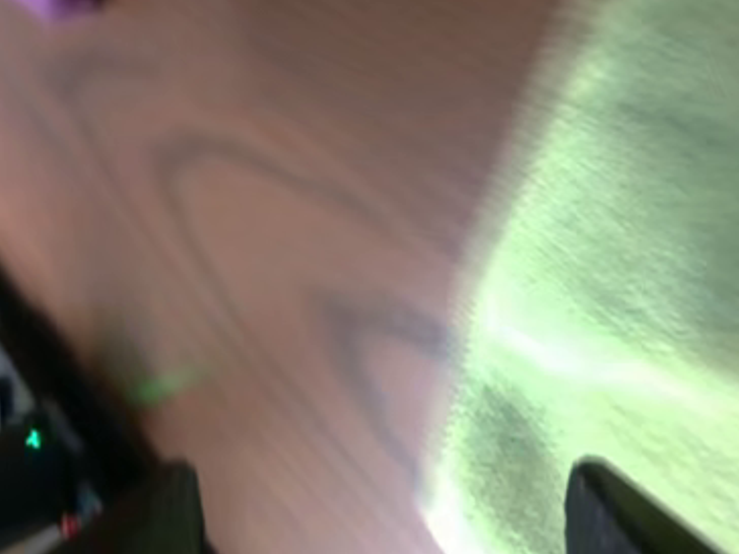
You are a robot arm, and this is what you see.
Prompt: From the camera, how far is the spot at (x=106, y=116), in centimetres? Return JSON.
Response: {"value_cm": 28.8}

Prompt: Would you say the spot at (x=642, y=463) is behind the spot at (x=445, y=455), depth-wise, from the camera's view? Return JSON.
Response: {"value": false}

Prompt: Is the spot at (x=630, y=311) more in the foreground than the spot at (x=707, y=43)? Return JSON.
Response: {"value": false}

